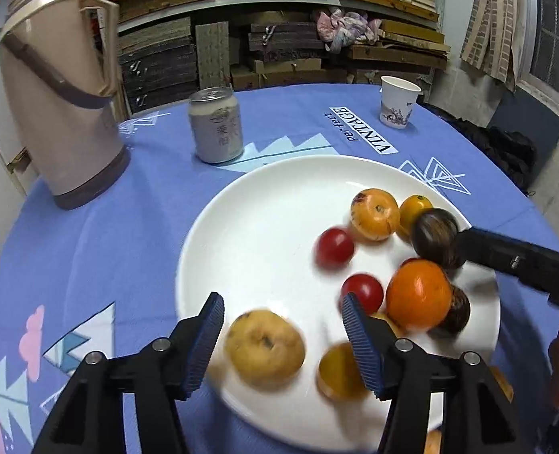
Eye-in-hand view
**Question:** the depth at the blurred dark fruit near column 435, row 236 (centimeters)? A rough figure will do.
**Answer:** 16 cm.

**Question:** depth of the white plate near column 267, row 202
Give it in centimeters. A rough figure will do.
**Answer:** 23 cm.

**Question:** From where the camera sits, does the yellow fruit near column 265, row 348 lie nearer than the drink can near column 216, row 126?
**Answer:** Yep.

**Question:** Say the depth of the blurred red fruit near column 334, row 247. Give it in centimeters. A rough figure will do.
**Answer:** 18 cm.

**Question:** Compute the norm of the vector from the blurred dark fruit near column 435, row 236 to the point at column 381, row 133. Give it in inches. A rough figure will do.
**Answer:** 10 in.

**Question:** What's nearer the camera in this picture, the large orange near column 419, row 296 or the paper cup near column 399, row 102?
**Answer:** The large orange.

